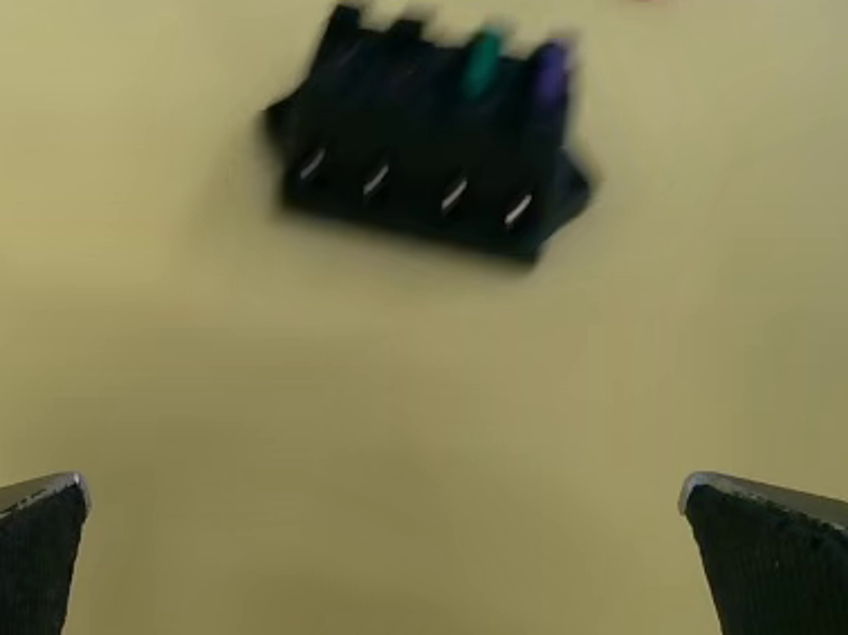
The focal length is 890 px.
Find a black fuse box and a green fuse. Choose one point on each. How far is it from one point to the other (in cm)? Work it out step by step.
Black fuse box: at (413, 135), depth ~ 19.0 cm
Green fuse: at (487, 45), depth ~ 19.2 cm
Gap across the image ~ 2.6 cm
Depth gap = 19.2 - 19.0 = 0.2 cm
Total distance = sqrt(gap across the image**2 + depth gap**2) = sqrt(2.6**2 + 0.2**2) = 2.6 cm
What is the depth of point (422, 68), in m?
0.196
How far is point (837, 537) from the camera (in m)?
0.073
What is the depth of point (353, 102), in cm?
19.1
